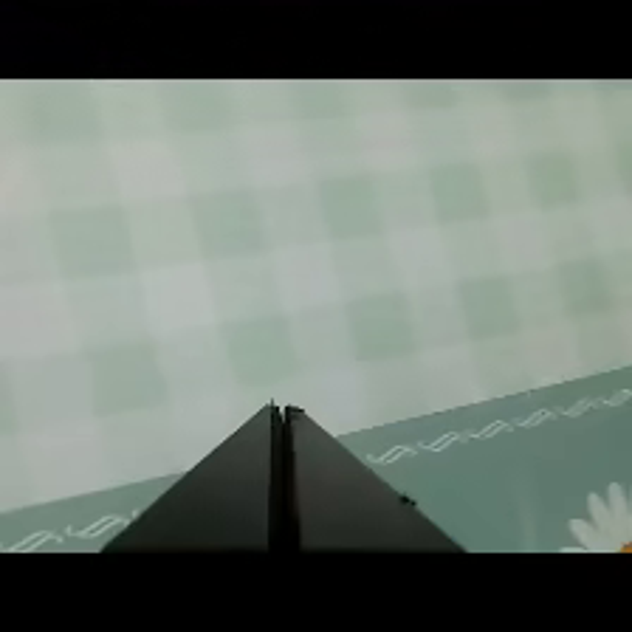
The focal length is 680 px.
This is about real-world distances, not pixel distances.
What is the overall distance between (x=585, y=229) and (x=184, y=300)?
11.55 inches

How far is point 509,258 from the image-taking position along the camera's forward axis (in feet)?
1.520

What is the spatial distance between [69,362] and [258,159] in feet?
0.537

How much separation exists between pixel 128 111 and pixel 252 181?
3.22 inches

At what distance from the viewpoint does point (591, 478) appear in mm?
457

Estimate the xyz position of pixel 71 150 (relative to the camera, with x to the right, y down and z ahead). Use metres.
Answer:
(-0.125, -0.099, 0.380)

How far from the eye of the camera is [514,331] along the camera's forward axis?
17.95 inches

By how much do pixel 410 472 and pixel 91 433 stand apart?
19.2 centimetres

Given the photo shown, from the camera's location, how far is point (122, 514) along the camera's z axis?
0.368 metres

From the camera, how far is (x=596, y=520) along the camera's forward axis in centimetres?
45.5

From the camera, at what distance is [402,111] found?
0.447 metres

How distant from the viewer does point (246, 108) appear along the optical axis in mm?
413

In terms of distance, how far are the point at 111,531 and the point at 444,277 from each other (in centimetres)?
25.6

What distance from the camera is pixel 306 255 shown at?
418mm

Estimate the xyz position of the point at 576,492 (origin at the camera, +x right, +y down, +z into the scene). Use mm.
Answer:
(189, 111, 453)

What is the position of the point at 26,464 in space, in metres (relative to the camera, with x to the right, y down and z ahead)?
(-0.141, 0.072, 0.356)

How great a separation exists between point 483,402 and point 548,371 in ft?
0.184

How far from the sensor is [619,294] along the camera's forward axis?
1.596 ft
